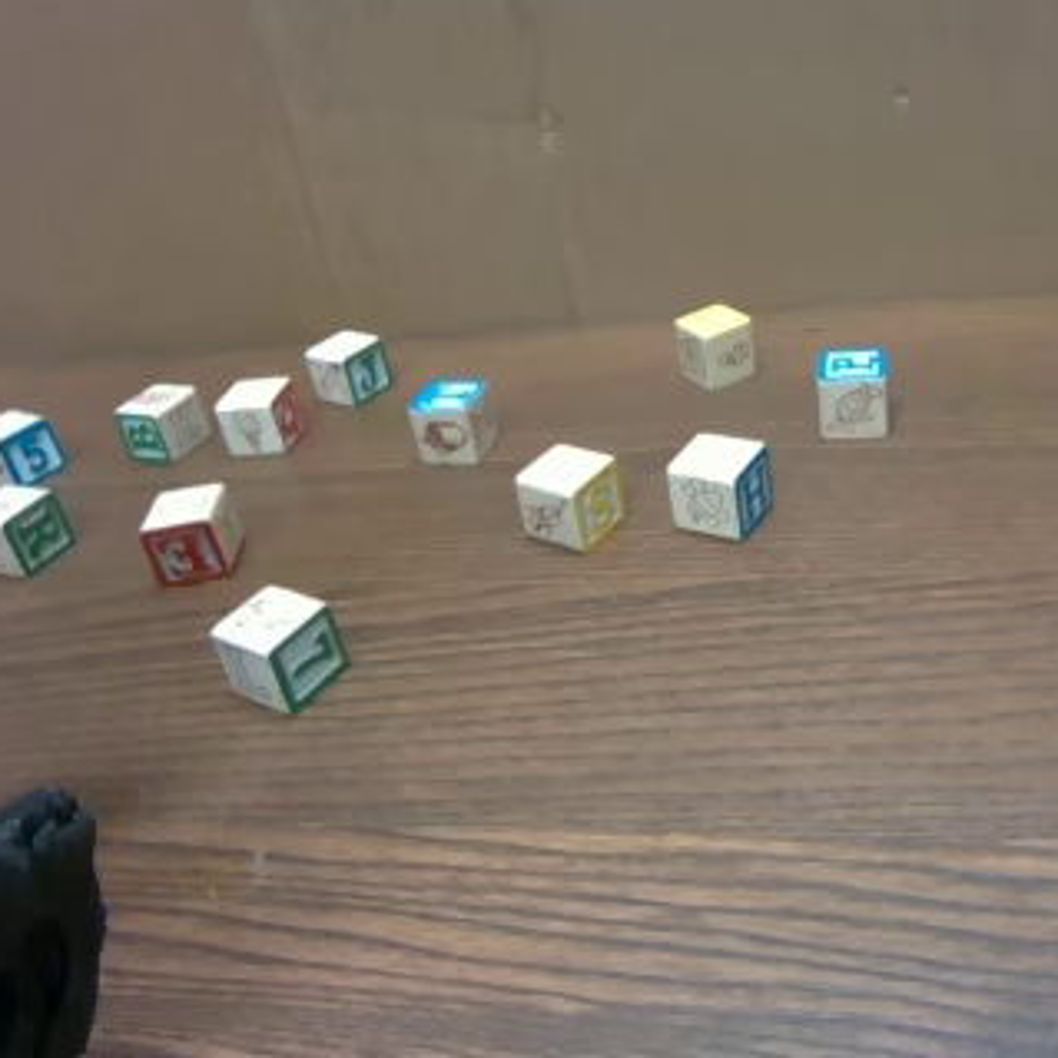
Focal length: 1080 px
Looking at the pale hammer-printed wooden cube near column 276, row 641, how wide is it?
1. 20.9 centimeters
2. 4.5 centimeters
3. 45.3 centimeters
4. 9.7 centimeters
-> 2. 4.5 centimeters
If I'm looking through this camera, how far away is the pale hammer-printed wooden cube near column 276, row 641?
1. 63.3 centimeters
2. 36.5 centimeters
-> 2. 36.5 centimeters
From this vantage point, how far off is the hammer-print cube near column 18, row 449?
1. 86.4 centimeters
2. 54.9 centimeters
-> 2. 54.9 centimeters
